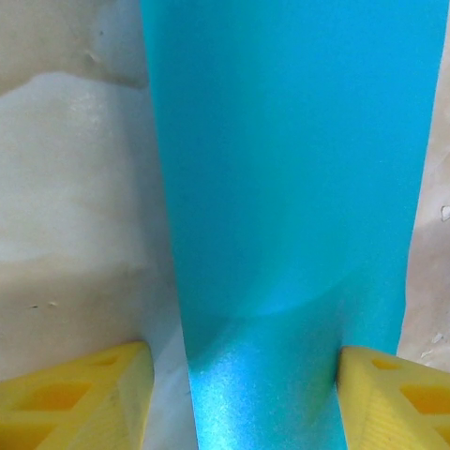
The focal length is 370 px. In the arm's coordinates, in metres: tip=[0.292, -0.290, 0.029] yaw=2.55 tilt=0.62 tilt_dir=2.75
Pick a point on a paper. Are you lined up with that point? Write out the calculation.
Paper: pixel (295, 187)
Where the gripper would land, going straight down: (245, 362)
Offset right in the image ≈ 0.008 m
Offset up in the image ≈ 0.046 m
Image right, in the arm's axes = (cos(yaw), sin(yaw)) = (cos(2.55), sin(2.55)) = (-0.830, 0.558)
Image up, in the arm's axes = (-sin(yaw), cos(yaw)) = (-0.558, -0.830)
Move = offset right * image right + offset up * image up = 0.008 * (-0.830, 0.558) + 0.046 * (-0.558, -0.830) = (-0.032, -0.034) m
New position = tip + move = (0.292, -0.290) + (-0.032, -0.034) = (0.260, -0.324) m
Distance to move = sqrt((-0.032)^2 + (-0.034)^2) = 0.047 m
Lined up (within 0.02 m)? 0.047 >= 0.02, so no
